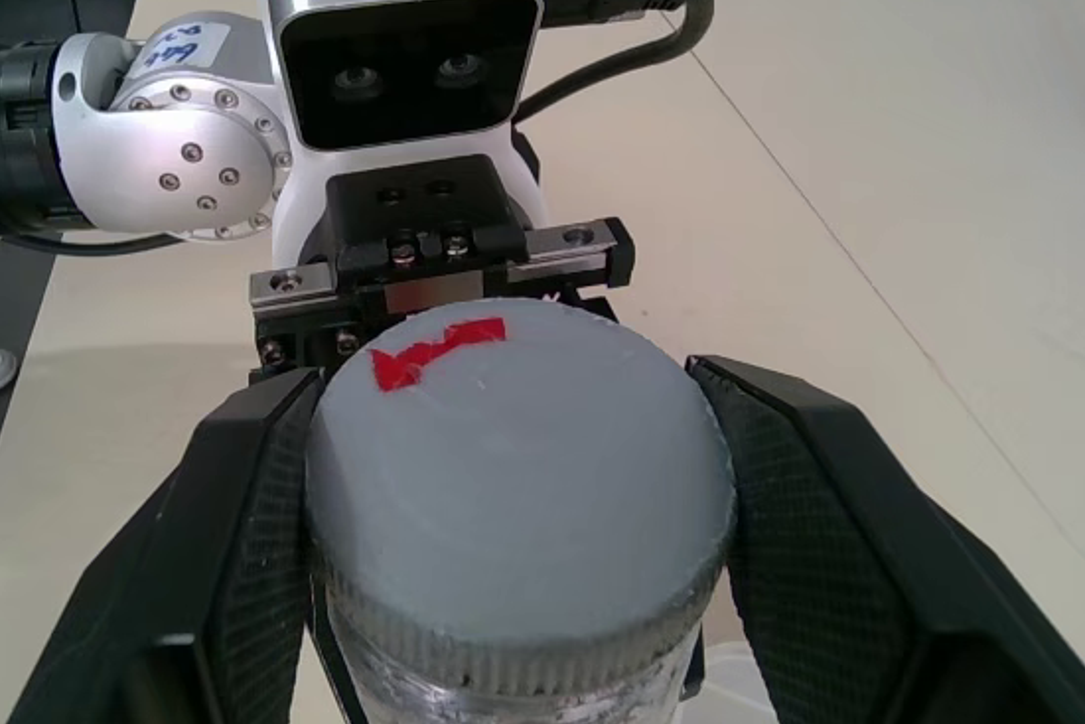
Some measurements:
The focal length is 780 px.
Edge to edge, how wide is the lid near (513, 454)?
The estimated width of the lid near (513, 454) is 1.8 inches.

